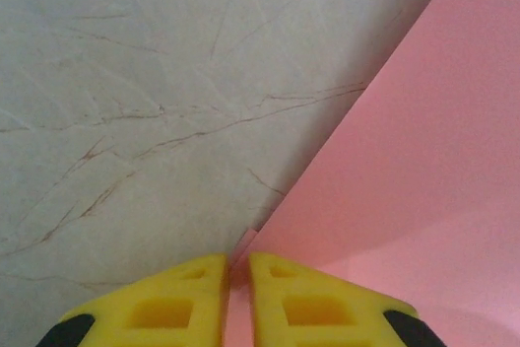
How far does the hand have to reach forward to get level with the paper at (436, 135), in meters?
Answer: 0.020m or so.
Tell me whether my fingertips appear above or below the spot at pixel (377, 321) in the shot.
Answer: The fingertips appear above the spot at pixel (377, 321) in the shot.
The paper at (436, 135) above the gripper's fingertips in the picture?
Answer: Yes.
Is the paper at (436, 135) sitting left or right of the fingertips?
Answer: For the paper at (436, 135), it's right.
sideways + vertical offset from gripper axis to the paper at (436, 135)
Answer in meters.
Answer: Move 0.051m to the right and 0.027m up.
